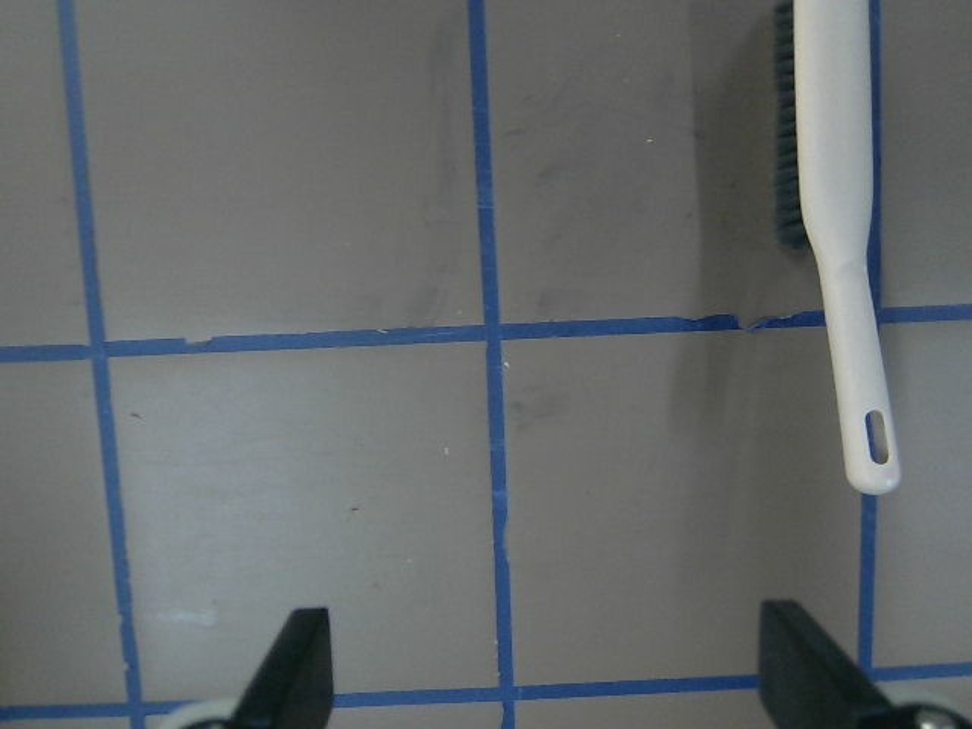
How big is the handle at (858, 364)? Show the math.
True size: about 12.3 cm
Opposite edges: (845, 261), (876, 494)
Apparent size = sqrt((876 - 845)^2 + (494 - 261)^2) = 235 px
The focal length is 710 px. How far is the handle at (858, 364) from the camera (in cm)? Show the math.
Distance = focal length * true size / apparent size = 710 * 12.3 / 235 = 37.2 cm
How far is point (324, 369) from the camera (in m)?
0.438
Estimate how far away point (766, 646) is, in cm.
14.2
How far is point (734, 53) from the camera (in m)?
0.418
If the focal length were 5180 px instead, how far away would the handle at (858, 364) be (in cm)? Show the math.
Distance = focal length * true size / apparent size = 5180 * 12.3 / 235 = 271.1 cm
